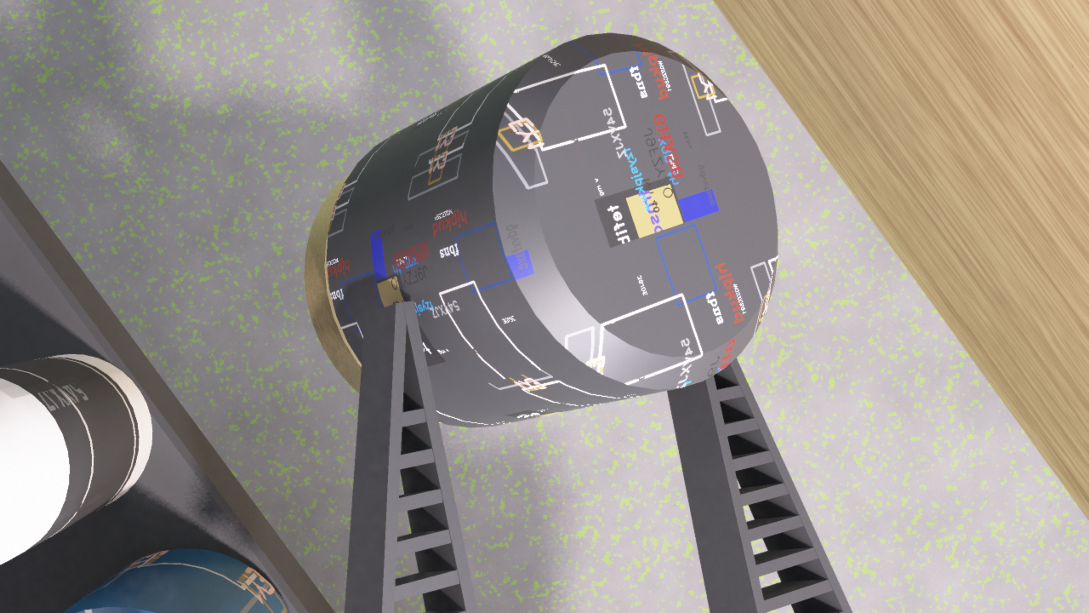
In the comparison between the jar at 556,236 and the spot at 1046,136, the closer to the camera is the jar at 556,236.
The depth at the spot at 338,153 is 44.0in.
The estimated depth of the spot at 542,361 from the camera is 12.4in.
The Euclidean distance from the jar at 556,236 to the spot at 481,469 measures 32.8in.
The estimated depth of the spot at 270,31 from the camera is 43.9in.
The picture puts the spot at 481,469 at a depth of 44.3in.
In this image, the depth of the spot at 246,238 is roughly 44.1in.
